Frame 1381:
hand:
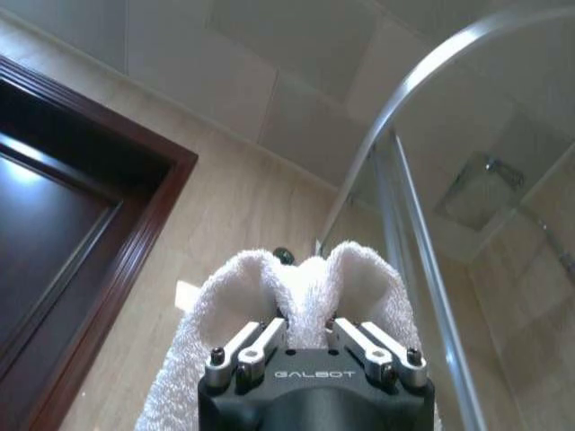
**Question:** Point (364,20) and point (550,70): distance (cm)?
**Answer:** roughly 67.4 centimeters

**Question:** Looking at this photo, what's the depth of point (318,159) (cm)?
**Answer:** roughly 128.5 centimeters

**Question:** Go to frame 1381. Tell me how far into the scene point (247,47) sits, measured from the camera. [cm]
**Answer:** roughly 109.7 centimeters

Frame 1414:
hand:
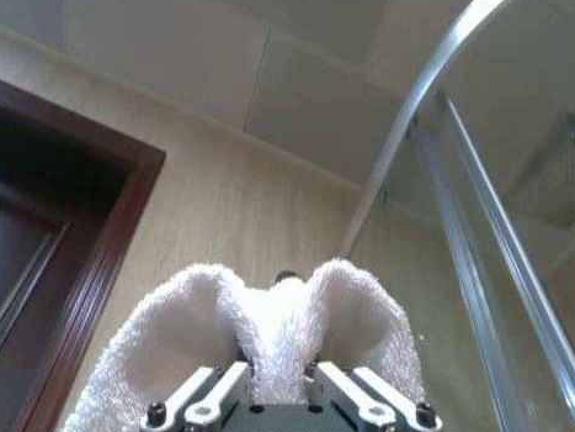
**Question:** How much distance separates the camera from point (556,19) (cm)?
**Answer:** roughly 109.1 centimeters

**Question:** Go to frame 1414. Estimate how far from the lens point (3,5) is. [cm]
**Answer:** roughly 112.9 centimeters

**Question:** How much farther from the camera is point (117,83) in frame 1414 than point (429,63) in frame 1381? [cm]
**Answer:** 48.0 centimeters

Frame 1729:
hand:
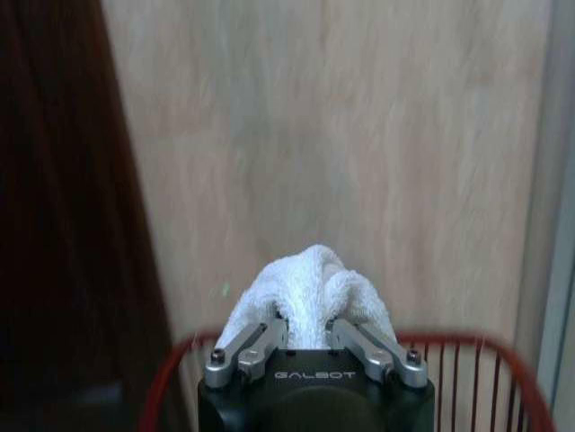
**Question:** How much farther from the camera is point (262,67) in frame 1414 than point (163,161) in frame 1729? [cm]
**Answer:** 77.3 centimeters

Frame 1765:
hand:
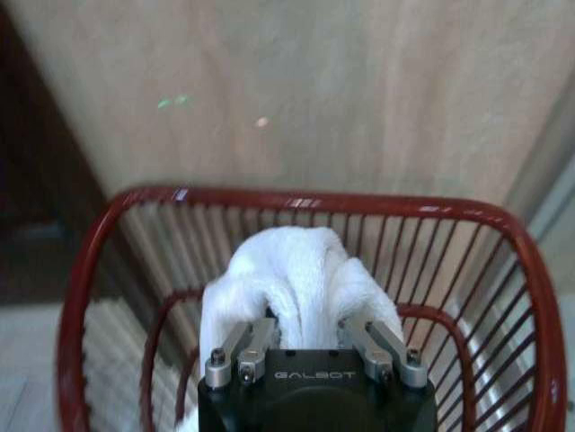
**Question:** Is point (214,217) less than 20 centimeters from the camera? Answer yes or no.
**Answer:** no

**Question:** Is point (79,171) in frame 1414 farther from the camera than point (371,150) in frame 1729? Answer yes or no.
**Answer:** yes

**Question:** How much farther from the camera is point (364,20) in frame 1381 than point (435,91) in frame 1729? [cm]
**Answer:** 64.5 centimeters

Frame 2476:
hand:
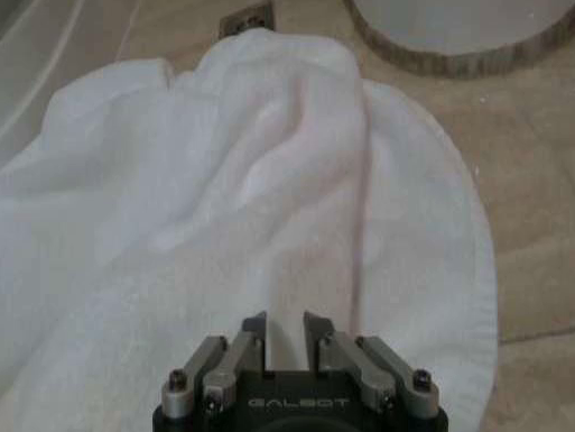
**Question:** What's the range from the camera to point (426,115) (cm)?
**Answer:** roughly 39.3 centimeters

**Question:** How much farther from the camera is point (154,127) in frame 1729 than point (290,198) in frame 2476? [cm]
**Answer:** 7.6 centimeters

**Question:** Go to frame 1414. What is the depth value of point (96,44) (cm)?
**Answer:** roughly 116.9 centimeters

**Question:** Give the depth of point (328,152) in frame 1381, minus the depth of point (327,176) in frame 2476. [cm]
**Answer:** 93.0 centimeters

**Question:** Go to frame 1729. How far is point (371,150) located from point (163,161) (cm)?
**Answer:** roughly 28.6 centimeters

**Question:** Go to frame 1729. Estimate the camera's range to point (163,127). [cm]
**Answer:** roughly 39.5 centimeters

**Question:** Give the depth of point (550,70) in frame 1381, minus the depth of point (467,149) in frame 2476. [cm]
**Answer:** 65.2 centimeters

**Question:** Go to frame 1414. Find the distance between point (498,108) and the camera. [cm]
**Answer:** roughly 117.1 centimeters

